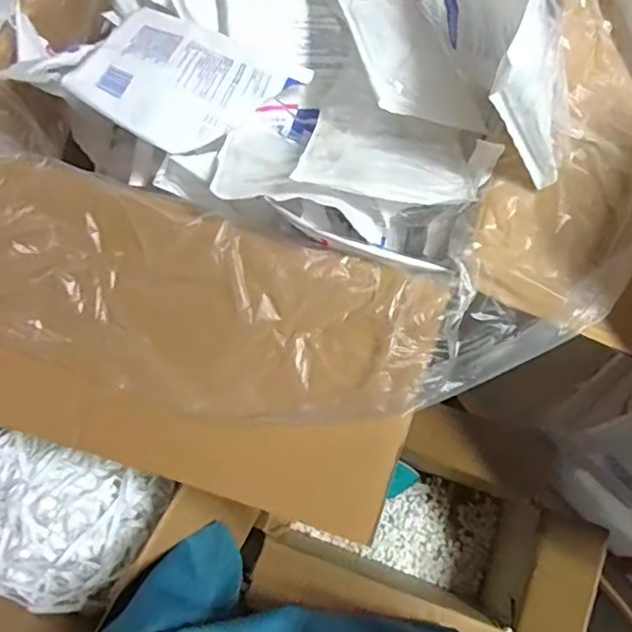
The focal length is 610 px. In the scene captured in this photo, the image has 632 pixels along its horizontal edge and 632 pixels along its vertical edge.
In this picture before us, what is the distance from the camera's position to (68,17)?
22.19 inches

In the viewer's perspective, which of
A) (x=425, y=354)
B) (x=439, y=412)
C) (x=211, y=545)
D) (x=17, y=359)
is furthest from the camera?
(x=439, y=412)

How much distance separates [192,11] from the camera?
533 mm

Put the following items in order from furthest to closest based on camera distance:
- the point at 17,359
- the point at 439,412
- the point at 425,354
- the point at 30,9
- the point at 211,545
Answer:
the point at 439,412 > the point at 211,545 > the point at 30,9 > the point at 17,359 > the point at 425,354

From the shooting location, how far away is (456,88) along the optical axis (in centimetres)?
50.8

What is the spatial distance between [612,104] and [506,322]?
214mm

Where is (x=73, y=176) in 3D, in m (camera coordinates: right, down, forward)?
(-0.177, -0.104, 0.474)

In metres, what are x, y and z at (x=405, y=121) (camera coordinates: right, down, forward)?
(0.083, -0.175, 0.543)

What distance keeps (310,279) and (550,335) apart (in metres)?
0.175

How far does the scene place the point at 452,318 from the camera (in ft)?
1.399

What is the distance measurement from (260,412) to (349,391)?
67mm

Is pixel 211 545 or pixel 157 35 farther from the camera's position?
pixel 211 545

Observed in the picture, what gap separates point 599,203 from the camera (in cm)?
45.4

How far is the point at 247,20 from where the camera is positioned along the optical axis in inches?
20.76

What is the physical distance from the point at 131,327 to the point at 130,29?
239 mm

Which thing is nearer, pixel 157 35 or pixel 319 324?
pixel 319 324

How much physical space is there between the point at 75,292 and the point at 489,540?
0.660m

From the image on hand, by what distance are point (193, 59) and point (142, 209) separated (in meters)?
0.135

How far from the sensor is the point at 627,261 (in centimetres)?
43.7

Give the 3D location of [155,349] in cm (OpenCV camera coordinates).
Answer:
(-11.5, 2.5, 46.2)

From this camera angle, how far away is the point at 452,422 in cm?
76.2

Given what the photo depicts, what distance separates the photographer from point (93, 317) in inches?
18.31

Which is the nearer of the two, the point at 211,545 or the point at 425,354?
the point at 425,354
